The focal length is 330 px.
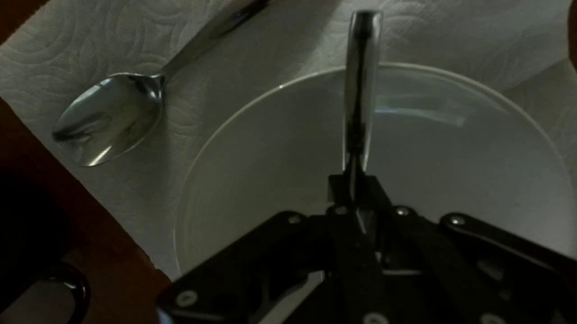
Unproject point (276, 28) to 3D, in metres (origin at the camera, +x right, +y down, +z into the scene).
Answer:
(-0.007, -0.069, 0.168)

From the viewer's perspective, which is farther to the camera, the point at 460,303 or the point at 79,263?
the point at 79,263

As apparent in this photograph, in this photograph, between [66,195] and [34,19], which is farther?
[66,195]

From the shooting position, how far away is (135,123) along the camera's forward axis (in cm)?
17.9

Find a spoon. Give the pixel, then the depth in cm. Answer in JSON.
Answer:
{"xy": [113, 119], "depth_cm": 17.4}

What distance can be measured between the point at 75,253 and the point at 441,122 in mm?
256

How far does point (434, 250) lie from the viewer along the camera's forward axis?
96 millimetres

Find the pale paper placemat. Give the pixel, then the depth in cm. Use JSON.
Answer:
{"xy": [194, 89], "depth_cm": 17.8}

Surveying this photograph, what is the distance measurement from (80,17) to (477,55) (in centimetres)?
20.2

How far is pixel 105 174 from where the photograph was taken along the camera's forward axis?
208mm

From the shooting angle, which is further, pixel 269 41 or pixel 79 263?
pixel 79 263

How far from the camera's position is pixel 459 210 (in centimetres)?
18.5

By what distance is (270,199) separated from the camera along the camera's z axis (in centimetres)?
18.8

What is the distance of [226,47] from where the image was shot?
17.1 cm

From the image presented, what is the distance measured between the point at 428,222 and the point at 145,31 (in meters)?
0.165

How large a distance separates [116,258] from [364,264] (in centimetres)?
21.2

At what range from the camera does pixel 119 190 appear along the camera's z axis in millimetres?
212

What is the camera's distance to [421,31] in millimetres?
147

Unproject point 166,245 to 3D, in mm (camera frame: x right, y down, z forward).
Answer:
(-85, 57, 228)
